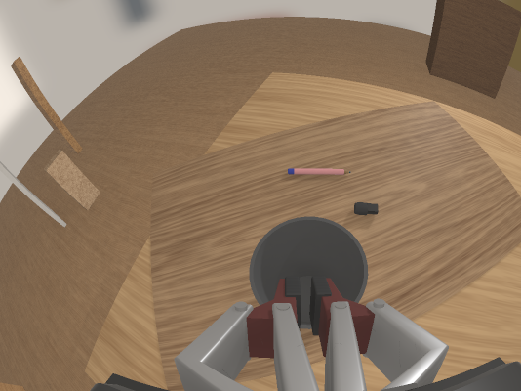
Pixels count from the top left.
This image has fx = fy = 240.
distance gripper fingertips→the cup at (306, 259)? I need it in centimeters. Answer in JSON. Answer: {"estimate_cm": 13.3}
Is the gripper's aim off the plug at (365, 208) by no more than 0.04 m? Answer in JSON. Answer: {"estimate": false}
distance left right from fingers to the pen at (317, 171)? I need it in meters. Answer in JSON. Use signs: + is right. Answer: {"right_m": 0.040}
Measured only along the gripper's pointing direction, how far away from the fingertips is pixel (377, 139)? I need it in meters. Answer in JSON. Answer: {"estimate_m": 0.307}
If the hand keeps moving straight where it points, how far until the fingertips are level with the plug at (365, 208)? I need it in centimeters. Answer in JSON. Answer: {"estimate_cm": 19.9}
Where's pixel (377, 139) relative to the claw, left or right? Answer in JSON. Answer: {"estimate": "right"}
